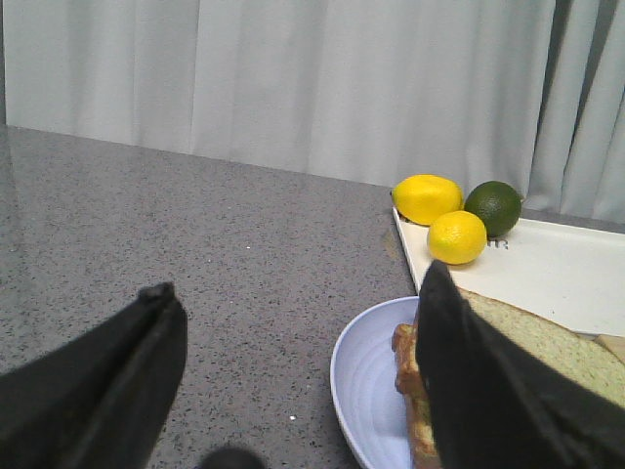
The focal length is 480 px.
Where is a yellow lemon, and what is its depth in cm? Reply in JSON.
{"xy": [456, 234], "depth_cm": 50.0}
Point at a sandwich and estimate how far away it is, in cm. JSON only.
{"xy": [506, 390], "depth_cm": 7.7}
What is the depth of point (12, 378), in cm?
6.8
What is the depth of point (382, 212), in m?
0.646
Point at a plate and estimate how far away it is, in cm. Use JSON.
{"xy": [369, 407], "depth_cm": 31.2}
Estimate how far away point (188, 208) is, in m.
0.566
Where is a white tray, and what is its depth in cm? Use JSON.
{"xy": [561, 273], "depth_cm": 54.0}
